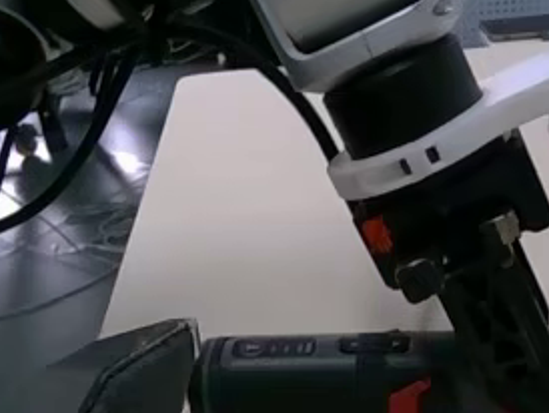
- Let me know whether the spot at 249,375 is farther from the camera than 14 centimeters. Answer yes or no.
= yes
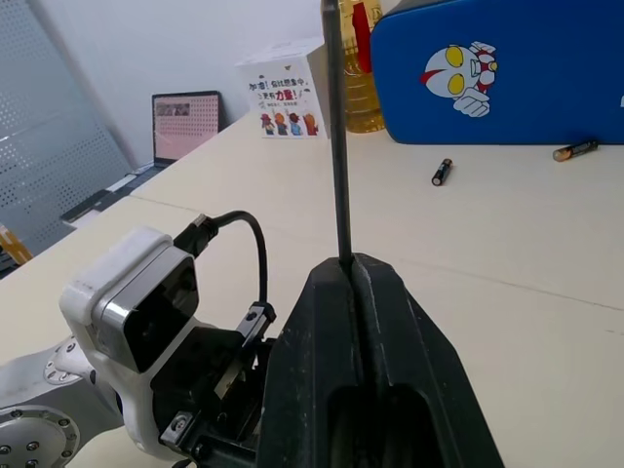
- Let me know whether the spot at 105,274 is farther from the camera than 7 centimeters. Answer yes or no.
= yes
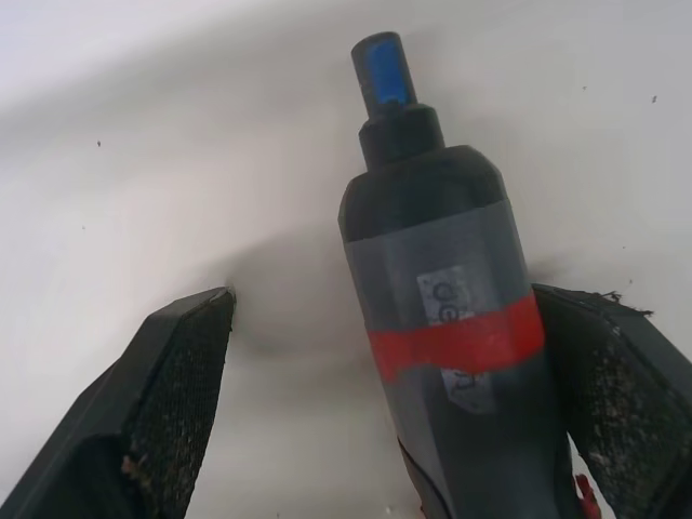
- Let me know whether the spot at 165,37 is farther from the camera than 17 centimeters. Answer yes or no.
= no
